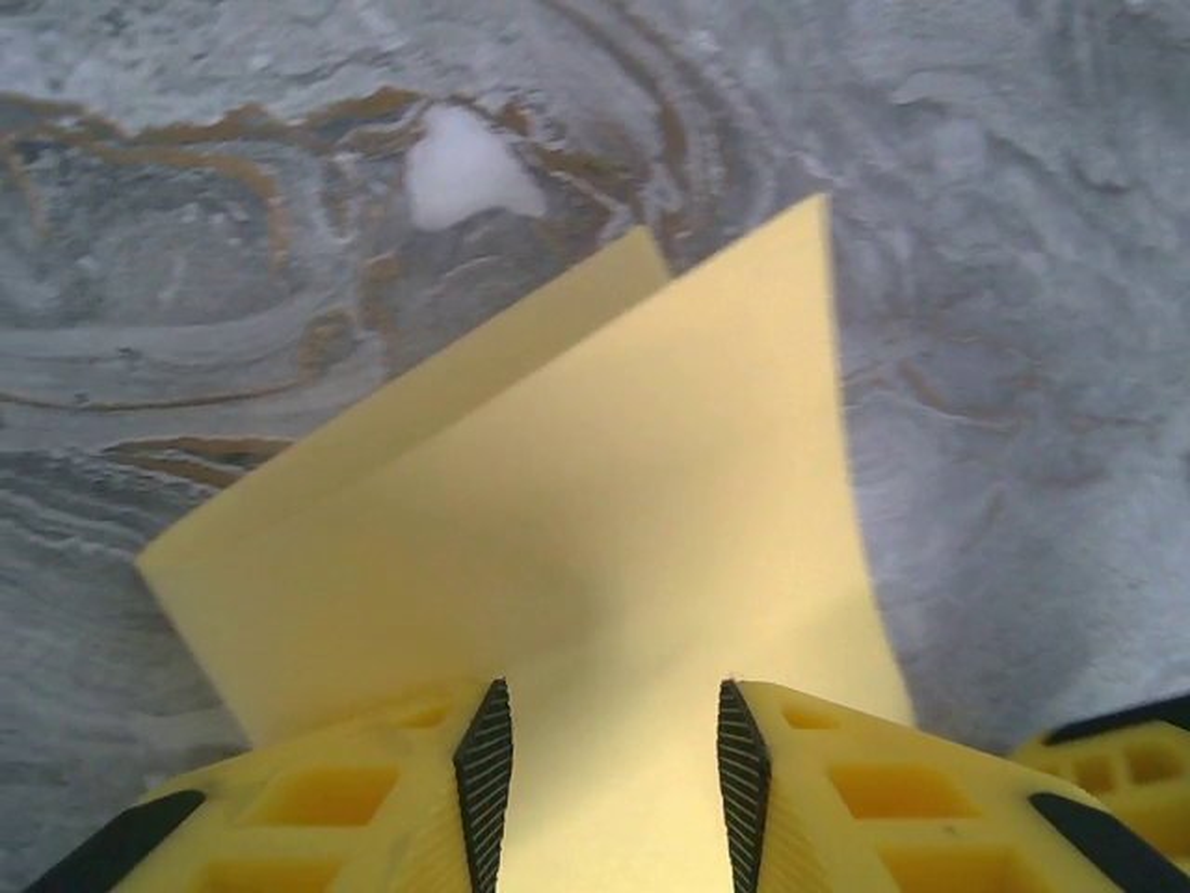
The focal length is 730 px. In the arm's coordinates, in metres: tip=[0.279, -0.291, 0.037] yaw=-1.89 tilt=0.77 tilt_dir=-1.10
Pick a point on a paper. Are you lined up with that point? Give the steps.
Paper: at (558, 540)
Spot straight below the gripper: (533, 685)
Offset right in the image ~ 0.003 m
Offset up in the image ~ 0.022 m
Image right, in the arm's axes = (cos(yaw), sin(yaw)) = (cos(-1.89), sin(-1.89)) = (-0.314, -0.949)
Image up, in the arm's axes = (-sin(yaw), cos(yaw)) = (0.949, -0.314)
Move = offset right * image right + offset up * image up = 0.003 * (-0.314, -0.949) + 0.022 * (0.949, -0.314) = (0.020, -0.010) m
Target = tip + move = (0.279, -0.291) + (0.020, -0.010) = (0.299, -0.301) m
Length of the move = sqrt(0.020**2 + (-0.010)**2) = 0.022 m
Lined up (within 0.02 m)? 0.022 >= 0.02, so no
